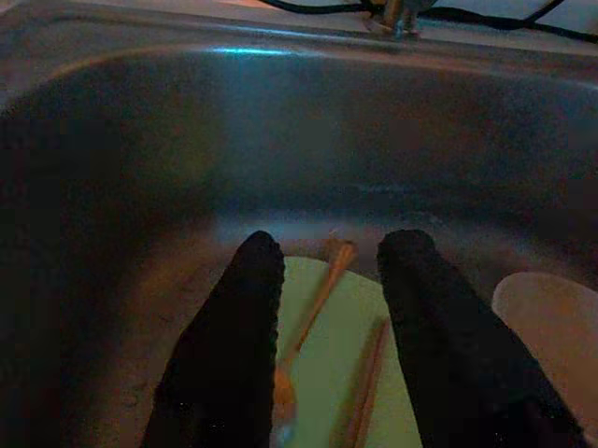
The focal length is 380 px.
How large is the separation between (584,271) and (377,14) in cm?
28.9

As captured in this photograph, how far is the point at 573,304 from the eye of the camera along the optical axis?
304 millimetres

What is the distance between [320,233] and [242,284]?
0.26 metres

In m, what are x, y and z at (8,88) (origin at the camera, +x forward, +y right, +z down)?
(0.164, -0.129, -0.060)

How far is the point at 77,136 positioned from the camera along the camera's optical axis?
19.1cm

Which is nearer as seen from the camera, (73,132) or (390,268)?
(390,268)

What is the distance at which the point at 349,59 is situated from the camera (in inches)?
10.30

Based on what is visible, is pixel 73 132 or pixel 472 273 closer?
pixel 73 132

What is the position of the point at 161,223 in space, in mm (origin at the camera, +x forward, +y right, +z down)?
(272, -101, -1)

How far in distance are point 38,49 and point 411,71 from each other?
23.2 cm

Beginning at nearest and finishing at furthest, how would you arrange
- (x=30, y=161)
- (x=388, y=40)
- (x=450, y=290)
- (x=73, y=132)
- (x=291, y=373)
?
(x=450, y=290) < (x=30, y=161) < (x=73, y=132) < (x=291, y=373) < (x=388, y=40)

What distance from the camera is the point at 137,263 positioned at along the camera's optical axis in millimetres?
258

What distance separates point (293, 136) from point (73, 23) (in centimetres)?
15.4

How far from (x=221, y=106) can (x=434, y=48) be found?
0.16 metres

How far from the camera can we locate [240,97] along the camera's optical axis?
0.26 metres

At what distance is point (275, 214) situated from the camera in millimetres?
319

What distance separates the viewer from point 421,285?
74mm

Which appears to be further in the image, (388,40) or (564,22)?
(564,22)

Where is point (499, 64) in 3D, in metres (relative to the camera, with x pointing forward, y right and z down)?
(0.282, 0.150, -0.122)

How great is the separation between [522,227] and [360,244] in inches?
6.35

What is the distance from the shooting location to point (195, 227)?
29.4 centimetres

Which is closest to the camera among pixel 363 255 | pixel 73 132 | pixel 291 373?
pixel 73 132

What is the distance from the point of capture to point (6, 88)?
0.538 ft
